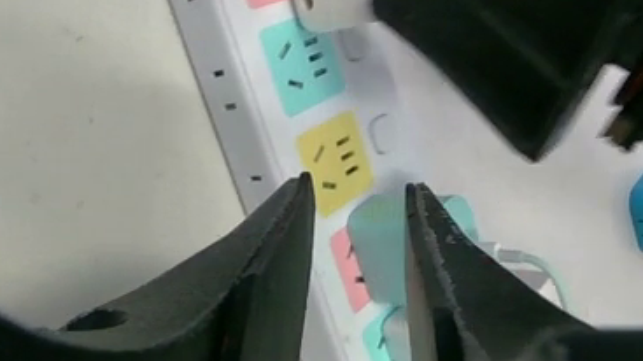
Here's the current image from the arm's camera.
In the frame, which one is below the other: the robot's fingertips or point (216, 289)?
point (216, 289)

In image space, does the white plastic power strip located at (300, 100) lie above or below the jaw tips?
above

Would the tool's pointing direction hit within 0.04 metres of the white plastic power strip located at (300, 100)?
no

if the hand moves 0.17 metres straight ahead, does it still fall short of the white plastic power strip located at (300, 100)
no

